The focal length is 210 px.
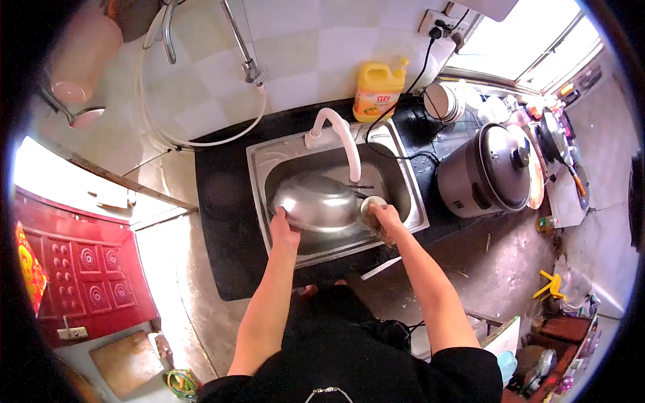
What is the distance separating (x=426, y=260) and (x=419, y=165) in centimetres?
39.3

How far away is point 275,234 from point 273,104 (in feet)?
1.371

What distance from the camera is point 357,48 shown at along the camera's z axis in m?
0.438

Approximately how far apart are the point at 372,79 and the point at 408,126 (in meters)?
0.269

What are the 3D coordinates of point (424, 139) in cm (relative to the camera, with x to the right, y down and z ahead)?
(35.4, -22.7, 69.9)

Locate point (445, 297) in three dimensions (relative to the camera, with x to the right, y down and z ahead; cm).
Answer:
(21.3, 18.0, 30.6)

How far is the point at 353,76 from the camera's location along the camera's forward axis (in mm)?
509

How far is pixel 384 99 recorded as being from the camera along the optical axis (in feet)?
1.856

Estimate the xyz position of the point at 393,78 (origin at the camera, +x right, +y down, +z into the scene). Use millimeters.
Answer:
(186, -357, 512)

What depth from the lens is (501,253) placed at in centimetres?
124.3

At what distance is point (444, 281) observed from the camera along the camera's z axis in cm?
33.0

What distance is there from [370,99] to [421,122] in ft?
0.902

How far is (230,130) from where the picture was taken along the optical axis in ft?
1.907

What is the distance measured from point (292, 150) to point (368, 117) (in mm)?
271

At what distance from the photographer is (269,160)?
0.623 meters

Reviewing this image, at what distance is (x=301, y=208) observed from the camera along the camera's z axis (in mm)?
524

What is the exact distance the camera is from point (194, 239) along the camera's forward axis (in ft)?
3.939
